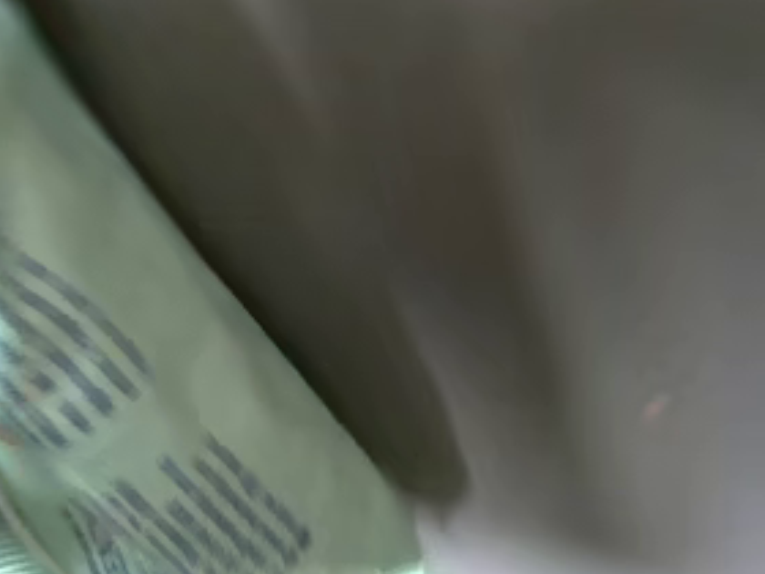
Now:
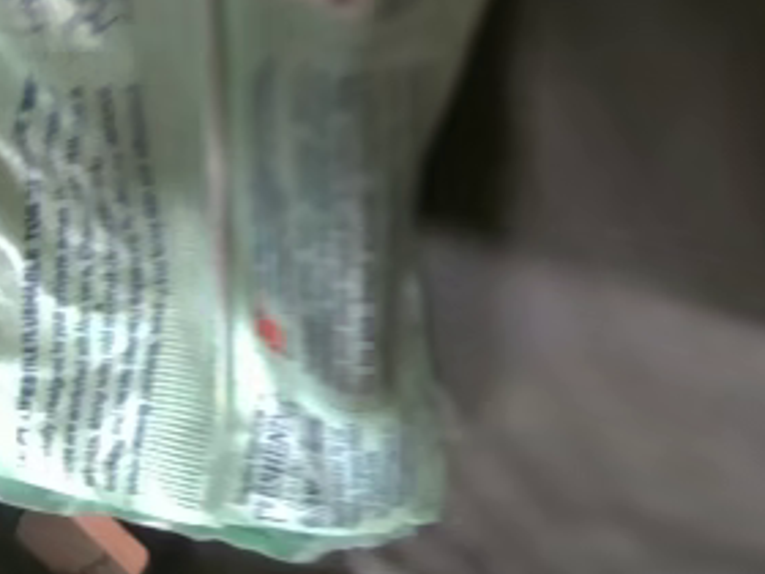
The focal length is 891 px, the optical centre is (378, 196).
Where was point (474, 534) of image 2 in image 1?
out of view
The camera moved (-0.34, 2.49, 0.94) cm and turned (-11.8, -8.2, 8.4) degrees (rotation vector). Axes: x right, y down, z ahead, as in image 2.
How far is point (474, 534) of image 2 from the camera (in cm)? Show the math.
In image 1: out of view, so can't triangulate
Depth by eye: about 16.2 cm
